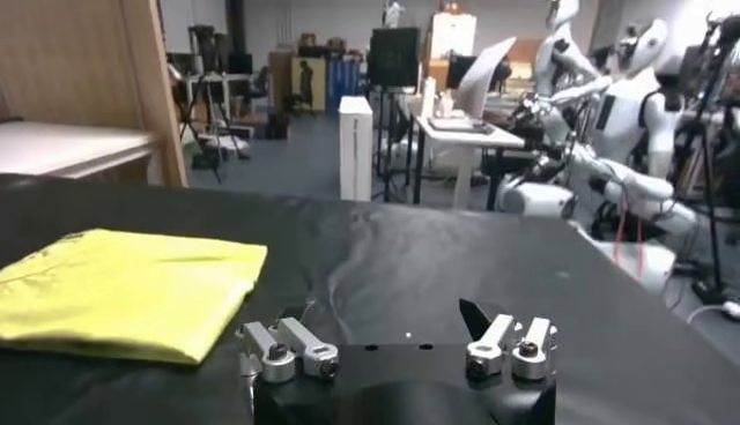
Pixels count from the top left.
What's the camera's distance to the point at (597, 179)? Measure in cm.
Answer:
191 cm
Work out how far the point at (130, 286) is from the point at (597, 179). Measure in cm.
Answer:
207 cm
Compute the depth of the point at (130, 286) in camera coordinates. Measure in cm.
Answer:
42 cm
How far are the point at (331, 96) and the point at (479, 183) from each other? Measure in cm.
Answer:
467 cm
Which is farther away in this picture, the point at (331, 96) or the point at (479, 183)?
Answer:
the point at (331, 96)
